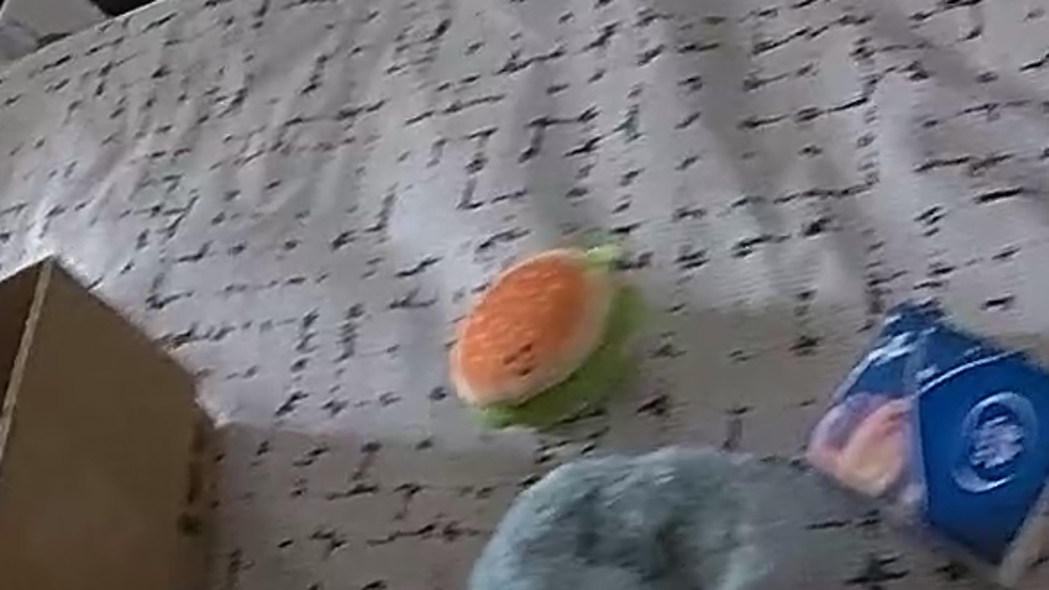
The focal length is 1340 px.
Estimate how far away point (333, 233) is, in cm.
50.4
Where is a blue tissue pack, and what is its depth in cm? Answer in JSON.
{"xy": [969, 447], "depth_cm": 31.1}
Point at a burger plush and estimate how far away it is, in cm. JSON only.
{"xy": [542, 335], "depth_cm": 37.8}
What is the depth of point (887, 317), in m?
0.347
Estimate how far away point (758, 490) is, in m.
0.293
